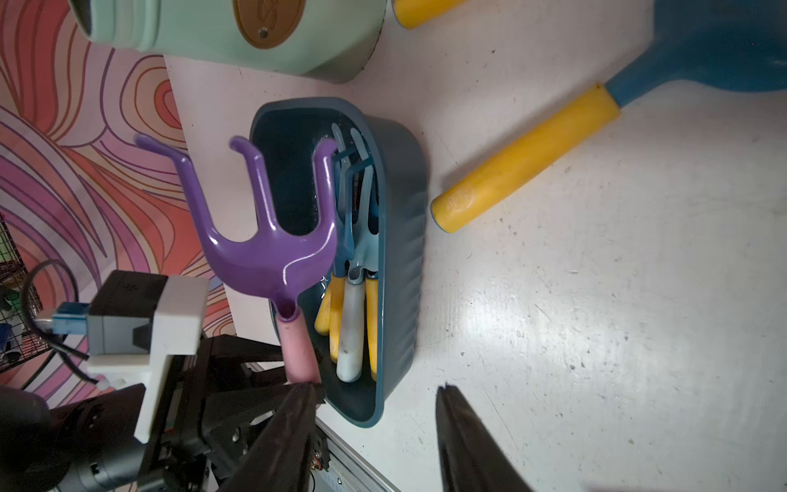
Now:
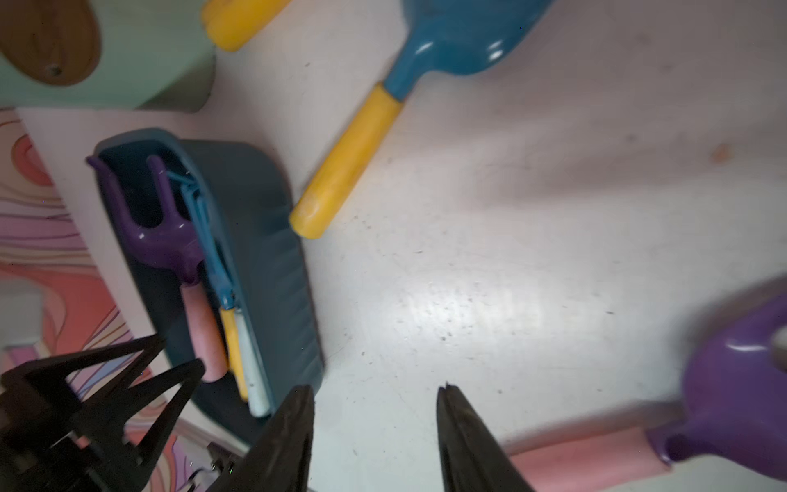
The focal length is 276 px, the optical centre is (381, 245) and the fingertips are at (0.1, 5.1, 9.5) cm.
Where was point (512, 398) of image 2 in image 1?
[647, 453]
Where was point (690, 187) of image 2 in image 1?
out of view
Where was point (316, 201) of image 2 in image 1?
[472, 196]
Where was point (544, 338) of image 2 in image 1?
[721, 405]
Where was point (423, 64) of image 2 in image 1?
[670, 72]
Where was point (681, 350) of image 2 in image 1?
out of view
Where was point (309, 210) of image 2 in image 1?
[461, 204]
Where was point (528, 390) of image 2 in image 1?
[675, 453]
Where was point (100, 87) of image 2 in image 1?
[287, 52]
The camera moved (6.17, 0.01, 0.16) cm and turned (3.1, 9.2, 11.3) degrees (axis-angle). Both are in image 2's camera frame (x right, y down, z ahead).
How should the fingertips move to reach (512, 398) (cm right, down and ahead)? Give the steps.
Same point in image 1: (647, 453)
Lens distortion: small
Without the rotation = (647, 453) rotated by (-3.1, -9.2, -11.3) degrees = (611, 399)
Shift in x = 611 - 512 = 99 px
Pixels from centre = 611 - 381 = 230 px
Depth = (focal length * move right - pixels from centre * move ahead) / shift = (276 * 6.17 - 230 * 0.16) / 99 = (1702.92 - 36.8) / 99 = 1666.12 / 99 = 16.8 cm
Right of the camera ~ 8.0 cm
Down from the camera ~ 8.7 cm
Offset = (right, down, depth) - fingertips = (8.0, 8.7, 16.8) - (0.1, 5.1, 9.5) = (7.9, 3.6, 7.3) cm
Between the fingers? no
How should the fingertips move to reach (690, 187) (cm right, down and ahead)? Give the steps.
Same point in image 1: out of view, so can't triangulate
Depth by eye ~ 10.5 cm
Right of the camera = (x - centre x) * depth / focal length = (690 - 381) * 10.5 / 276 = 11.8 cm
Down from the camera = (y - centre y) * depth / focal length = (187 - 245) * 10.5 / 276 = -2.2 cm
Offset = (right, down, depth) - fingertips = (11.8, -2.2, 10.5) - (0.1, 5.1, 9.5) = (11.7, -7.3, 1.0) cm
Between the fingers? no
